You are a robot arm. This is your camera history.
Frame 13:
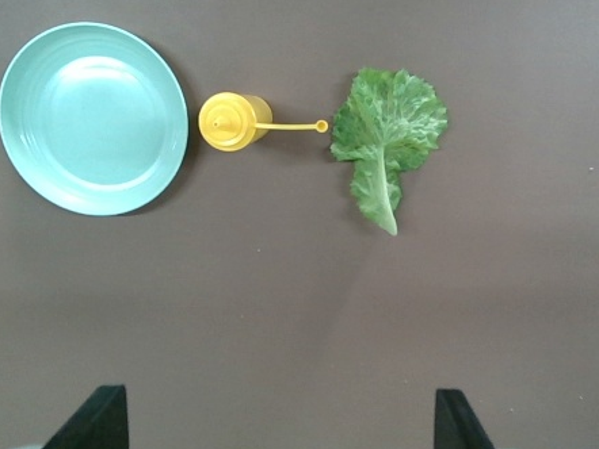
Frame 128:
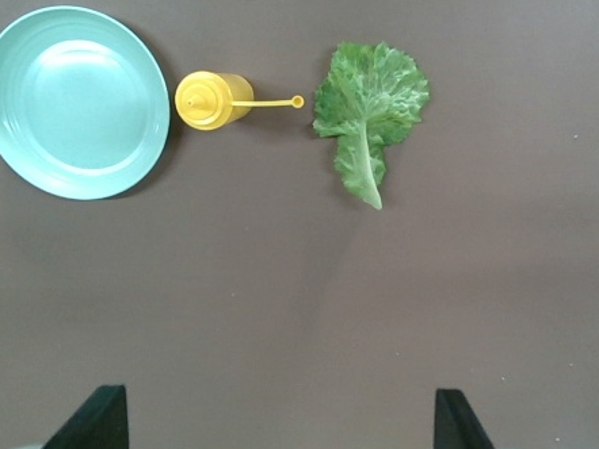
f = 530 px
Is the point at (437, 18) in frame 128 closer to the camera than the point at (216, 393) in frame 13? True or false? True.
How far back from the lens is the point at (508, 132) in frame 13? 557 mm.
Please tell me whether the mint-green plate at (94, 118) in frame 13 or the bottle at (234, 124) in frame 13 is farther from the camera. The mint-green plate.
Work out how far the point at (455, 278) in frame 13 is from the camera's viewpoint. 598 mm.
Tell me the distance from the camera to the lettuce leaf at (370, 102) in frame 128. 540 mm.
